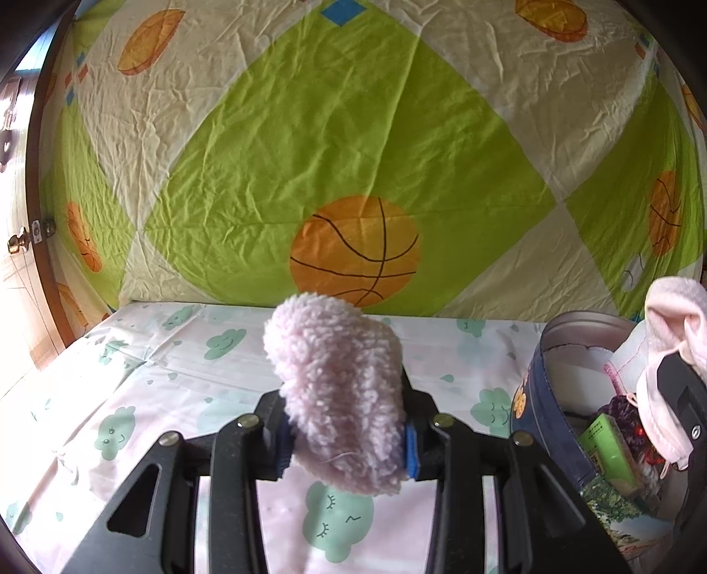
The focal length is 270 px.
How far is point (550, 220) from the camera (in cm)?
25.0
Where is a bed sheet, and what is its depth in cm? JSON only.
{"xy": [158, 367], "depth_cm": 25.2}
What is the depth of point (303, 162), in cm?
24.6
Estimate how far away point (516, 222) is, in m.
0.257
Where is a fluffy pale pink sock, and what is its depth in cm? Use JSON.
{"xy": [337, 361], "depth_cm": 9.1}
